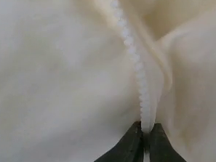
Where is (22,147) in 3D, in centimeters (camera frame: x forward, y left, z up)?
(16.7, 4.7, -3.7)

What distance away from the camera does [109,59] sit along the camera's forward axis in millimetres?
150

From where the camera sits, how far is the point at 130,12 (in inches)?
5.73

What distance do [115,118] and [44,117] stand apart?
38 millimetres

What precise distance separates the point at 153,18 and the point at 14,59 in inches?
3.00

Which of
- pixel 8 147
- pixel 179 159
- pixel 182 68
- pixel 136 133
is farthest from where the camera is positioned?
pixel 8 147

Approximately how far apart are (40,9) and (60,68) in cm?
3.1

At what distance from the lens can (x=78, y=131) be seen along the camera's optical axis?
15.7 centimetres

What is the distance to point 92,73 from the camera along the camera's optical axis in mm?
152

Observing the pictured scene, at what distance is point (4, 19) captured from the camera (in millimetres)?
157

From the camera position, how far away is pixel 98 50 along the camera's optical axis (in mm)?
150

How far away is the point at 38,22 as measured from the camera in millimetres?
154

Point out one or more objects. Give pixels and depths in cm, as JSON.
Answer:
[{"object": "white zipper", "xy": [126, 38], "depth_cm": 14.3}]

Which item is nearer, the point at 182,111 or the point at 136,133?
the point at 136,133

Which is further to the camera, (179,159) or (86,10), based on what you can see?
(86,10)

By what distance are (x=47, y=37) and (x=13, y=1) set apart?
2.4cm

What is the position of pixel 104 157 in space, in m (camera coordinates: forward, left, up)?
(0.098, 0.001, -0.026)

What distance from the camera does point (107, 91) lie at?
0.151m
